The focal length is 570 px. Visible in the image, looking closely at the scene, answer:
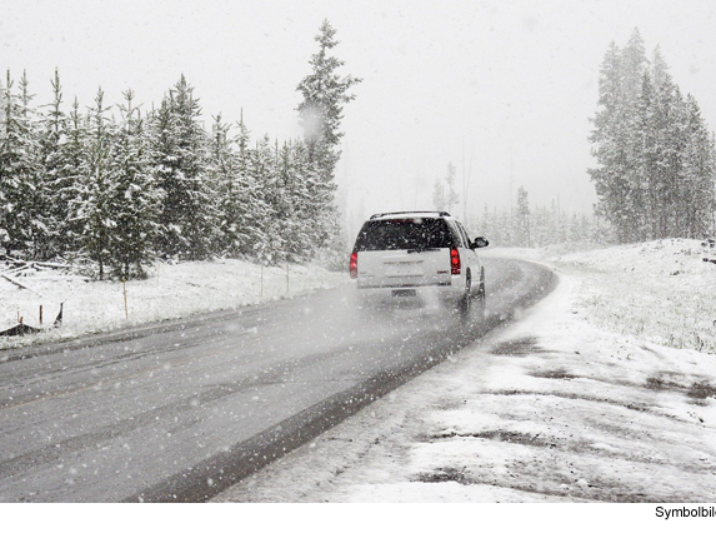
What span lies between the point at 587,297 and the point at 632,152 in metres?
37.3

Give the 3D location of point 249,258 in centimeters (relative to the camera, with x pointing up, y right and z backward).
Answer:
(63, -644, -3383)

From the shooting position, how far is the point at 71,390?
6.41 m

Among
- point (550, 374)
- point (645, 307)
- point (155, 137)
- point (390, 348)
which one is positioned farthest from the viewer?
point (155, 137)

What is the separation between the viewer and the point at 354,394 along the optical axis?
5969 mm

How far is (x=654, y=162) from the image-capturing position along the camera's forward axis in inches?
1775

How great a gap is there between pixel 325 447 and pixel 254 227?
1174 inches

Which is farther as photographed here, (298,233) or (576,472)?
(298,233)

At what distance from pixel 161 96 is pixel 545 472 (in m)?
29.3

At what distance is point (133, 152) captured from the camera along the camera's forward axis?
22530 millimetres

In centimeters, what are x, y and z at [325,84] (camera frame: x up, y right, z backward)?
(1291, -228, -4001)

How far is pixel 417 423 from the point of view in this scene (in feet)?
15.9

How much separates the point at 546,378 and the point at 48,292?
20985 millimetres

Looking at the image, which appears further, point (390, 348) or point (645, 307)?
point (645, 307)

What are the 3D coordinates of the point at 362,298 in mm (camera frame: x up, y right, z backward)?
(-627, 107, -12172)

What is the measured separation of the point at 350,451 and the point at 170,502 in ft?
4.28

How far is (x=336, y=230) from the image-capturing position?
44662 millimetres

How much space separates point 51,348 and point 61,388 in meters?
3.88

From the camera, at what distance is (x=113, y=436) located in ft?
15.4

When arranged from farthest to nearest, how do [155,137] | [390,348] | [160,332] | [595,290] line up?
1. [155,137]
2. [595,290]
3. [160,332]
4. [390,348]

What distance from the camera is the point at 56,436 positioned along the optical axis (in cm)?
475

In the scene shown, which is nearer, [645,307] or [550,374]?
[550,374]

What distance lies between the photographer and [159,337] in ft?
35.2
